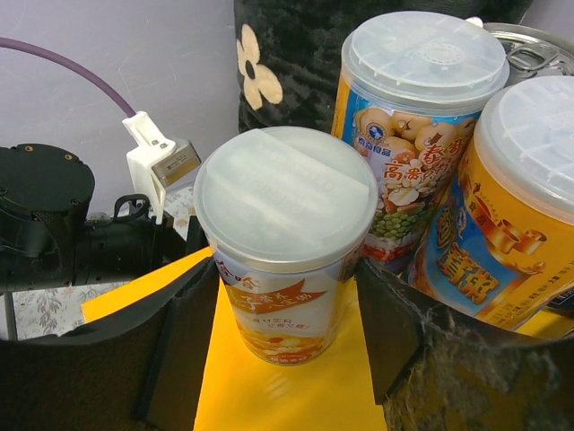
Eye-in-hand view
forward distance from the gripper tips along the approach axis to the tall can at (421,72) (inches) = 1.7
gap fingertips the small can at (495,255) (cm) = 7.8
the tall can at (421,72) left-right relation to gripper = right
